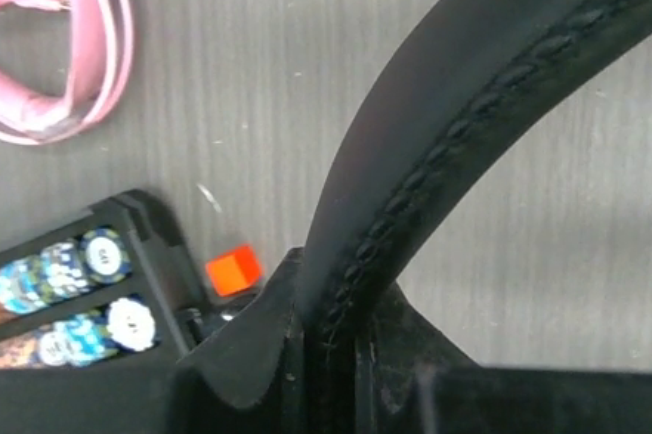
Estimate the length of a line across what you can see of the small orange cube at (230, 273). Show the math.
True span ≈ 3.6 cm
Edge pixels: (211, 282), (258, 261)
Apparent span = √((258 - 211)² + (282 - 261)²) = 51 px
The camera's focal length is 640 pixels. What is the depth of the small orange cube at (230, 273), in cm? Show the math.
Distance = focal length × true span / apparent span = 640 × 3.6 / 51 = 45.2 cm
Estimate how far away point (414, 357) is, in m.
0.084
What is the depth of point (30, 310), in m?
0.466
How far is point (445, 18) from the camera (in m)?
0.088
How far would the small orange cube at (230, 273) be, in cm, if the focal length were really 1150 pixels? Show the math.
Distance = focal length × true span / apparent span = 1150 × 3.6 / 51 = 81.2 cm
